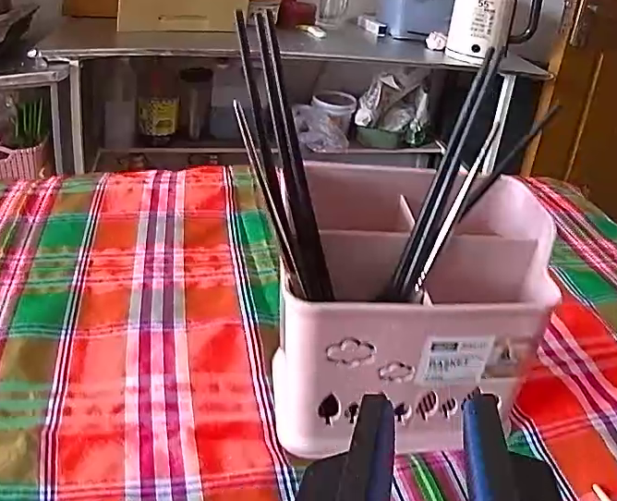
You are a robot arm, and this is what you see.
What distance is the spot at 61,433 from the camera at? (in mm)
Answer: 306 millimeters
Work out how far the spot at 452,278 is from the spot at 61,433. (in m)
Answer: 0.25 meters
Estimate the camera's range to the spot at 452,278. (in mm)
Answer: 314 millimeters
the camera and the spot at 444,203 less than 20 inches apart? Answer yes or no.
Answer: Yes
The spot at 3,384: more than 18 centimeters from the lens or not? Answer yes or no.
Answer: Yes
